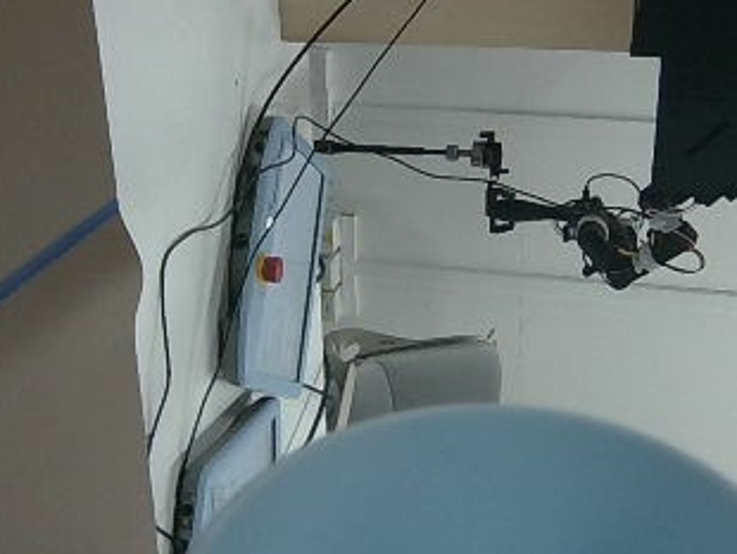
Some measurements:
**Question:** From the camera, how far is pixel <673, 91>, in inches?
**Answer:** 46.0 inches.

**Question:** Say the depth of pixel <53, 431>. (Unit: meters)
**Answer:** Roughly 0.661 meters.

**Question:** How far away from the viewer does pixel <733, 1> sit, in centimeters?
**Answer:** Pixel <733, 1> sits about 110.9 centimeters away.

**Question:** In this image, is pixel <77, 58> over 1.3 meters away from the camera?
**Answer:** no

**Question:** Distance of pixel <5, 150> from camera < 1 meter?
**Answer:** yes

